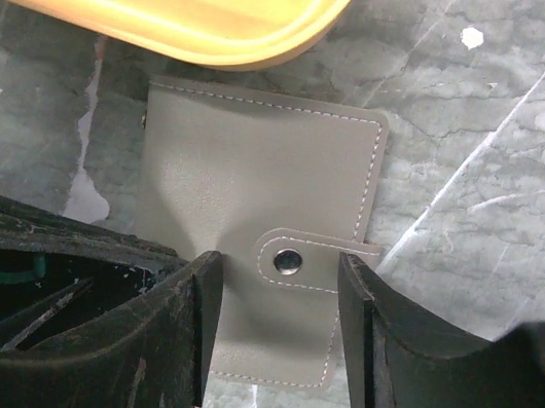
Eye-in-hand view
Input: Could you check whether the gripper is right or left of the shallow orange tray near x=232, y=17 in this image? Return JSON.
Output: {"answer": "right"}
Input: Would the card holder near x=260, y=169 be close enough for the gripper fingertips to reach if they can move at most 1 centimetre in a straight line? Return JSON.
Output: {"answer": false}
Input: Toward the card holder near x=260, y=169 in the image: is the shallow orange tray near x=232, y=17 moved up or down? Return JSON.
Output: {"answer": "down"}
